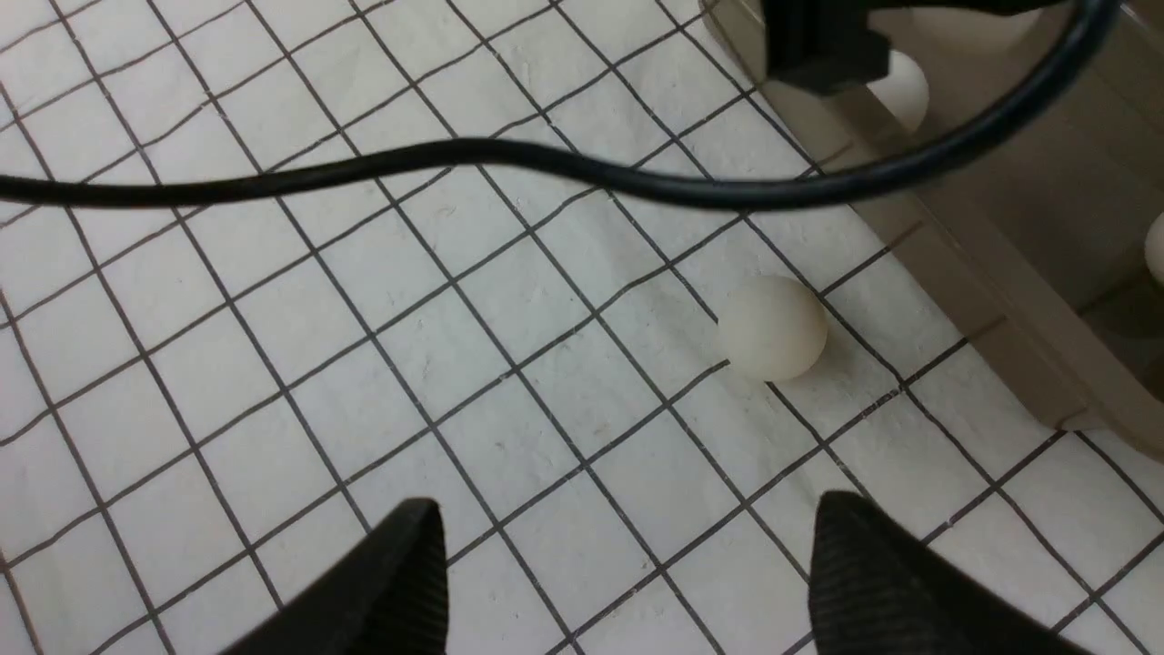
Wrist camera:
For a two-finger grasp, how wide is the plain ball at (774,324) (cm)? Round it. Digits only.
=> 4
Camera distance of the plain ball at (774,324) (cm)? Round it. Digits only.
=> 30
